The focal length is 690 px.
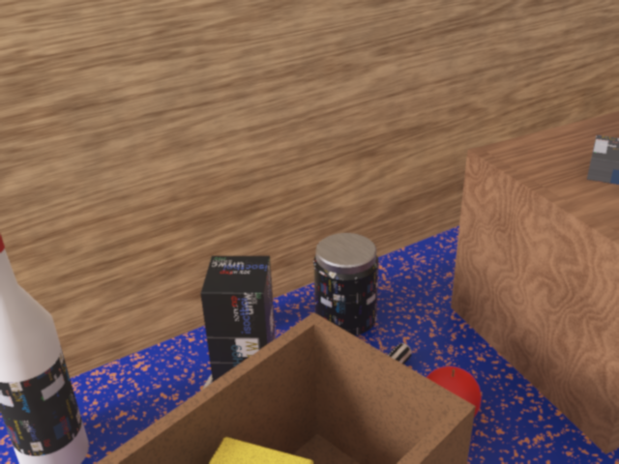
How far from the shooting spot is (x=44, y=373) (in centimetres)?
70.7

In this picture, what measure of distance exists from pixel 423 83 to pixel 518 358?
67.1 centimetres

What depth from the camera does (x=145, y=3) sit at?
101.6 centimetres

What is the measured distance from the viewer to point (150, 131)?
1.113 meters

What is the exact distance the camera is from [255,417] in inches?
27.91

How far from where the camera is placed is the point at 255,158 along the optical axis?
4.085ft

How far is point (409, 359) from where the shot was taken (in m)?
0.923

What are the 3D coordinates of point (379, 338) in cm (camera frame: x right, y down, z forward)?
(9.7, 14.8, 95.9)

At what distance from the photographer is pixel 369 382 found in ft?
2.297

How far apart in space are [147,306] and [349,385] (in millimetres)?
636

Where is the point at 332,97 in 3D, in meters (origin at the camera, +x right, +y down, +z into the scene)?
(0.042, -0.248, 1.274)

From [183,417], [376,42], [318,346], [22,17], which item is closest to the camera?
[183,417]

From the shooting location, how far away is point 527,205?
798mm

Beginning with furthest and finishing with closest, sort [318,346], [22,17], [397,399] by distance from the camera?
1. [22,17]
2. [318,346]
3. [397,399]

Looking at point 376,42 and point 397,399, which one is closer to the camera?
point 397,399

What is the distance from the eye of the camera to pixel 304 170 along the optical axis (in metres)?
1.318

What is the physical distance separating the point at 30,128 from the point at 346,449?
639 mm

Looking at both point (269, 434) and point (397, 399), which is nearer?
point (397, 399)

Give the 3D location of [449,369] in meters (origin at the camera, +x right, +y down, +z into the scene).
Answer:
(0.164, 0.162, 0.815)

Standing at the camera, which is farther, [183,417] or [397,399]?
[397,399]

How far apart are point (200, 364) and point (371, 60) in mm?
665

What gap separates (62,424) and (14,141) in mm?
455

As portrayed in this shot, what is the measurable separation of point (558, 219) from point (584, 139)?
190mm
